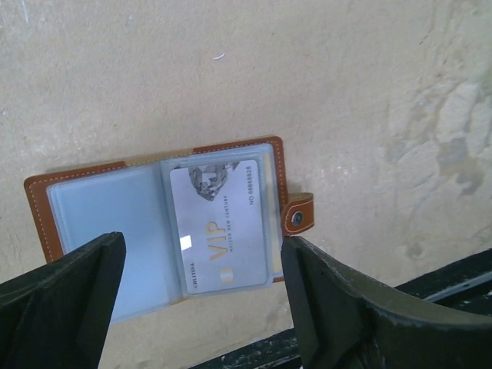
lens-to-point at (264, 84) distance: 8.4 inches.
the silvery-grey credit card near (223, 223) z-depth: 8.4 inches.
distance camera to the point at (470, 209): 10.5 inches.
